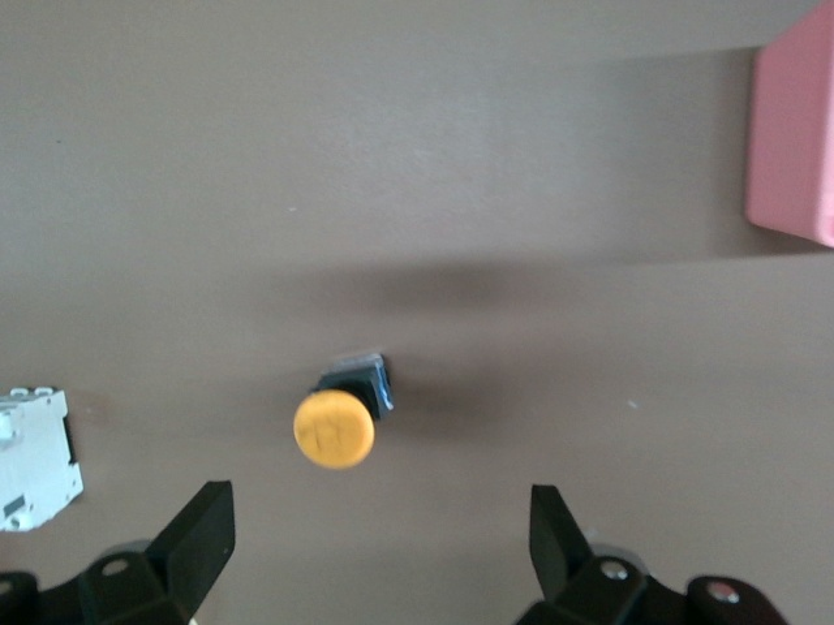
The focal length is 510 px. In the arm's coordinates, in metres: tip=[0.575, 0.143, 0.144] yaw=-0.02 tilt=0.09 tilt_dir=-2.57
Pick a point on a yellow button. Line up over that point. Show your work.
Yellow button: pixel (334, 423)
Spot straight below the gripper: (418, 369)
Gap right in the picture: about -0.035 m
Gap up in the picture: about -0.005 m
Picture right, in the arm's axes = (cos(yaw), sin(yaw)) = (cos(-0.02), sin(-0.02)) = (1.000, -0.020)
Picture up, in the arm's axes = (-sin(yaw), cos(yaw)) = (0.020, 1.000)
Move = gap right * picture right + gap up * picture up = -0.035 * (1.000, -0.020) + (-0.005) * (0.020, 1.000) = (-0.035, -0.004) m
Target = tip + move = (0.575, 0.143) + (-0.035, -0.004) = (0.540, 0.139) m
Length of the move = sqrt((-0.035)^2 + (-0.004)^2) = 0.035 m
Already lined up (within 0.02 m)? 0.035 >= 0.02, so no
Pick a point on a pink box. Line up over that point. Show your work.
Pink box: pixel (791, 130)
Spot straight below the gripper: (418, 369)
Gap right in the picture: about 0.183 m
Gap up in the picture: about 0.131 m
Picture right, in the arm's axes = (cos(yaw), sin(yaw)) = (cos(-0.02), sin(-0.02)) = (1.000, -0.020)
Picture up, in the arm's axes = (-sin(yaw), cos(yaw)) = (0.020, 1.000)
Move = gap right * picture right + gap up * picture up = 0.183 * (1.000, -0.020) + 0.131 * (0.020, 1.000) = (0.186, 0.127) m
Target = tip + move = (0.575, 0.143) + (0.186, 0.127) = (0.761, 0.270) m
Length of the move = sqrt(0.186^2 + 0.127^2) = 0.225 m
Already lined up (within 0.02 m)? 0.225 >= 0.02, so no
